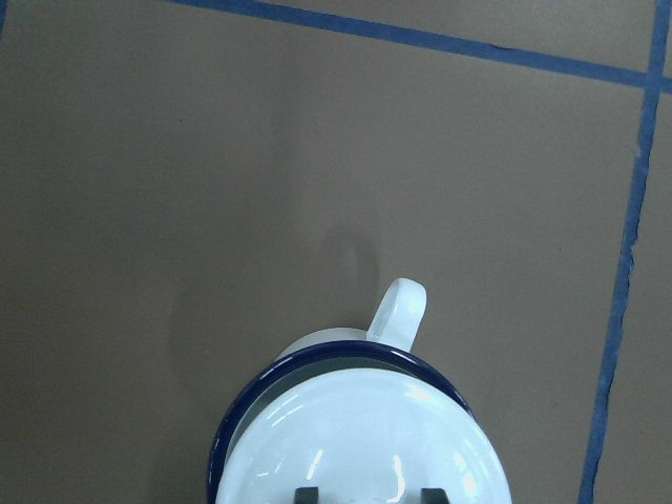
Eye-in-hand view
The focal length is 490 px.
Relative to the camera, point (357, 482) sits at a depth of 16 centimetres.
The image puts point (97, 30) at a depth of 29 centimetres.
Point (97, 30) lies at a distance from point (162, 316) of about 18 centimetres.
Depth-wise, of point (282, 455) and point (162, 316), the nearer is point (282, 455).
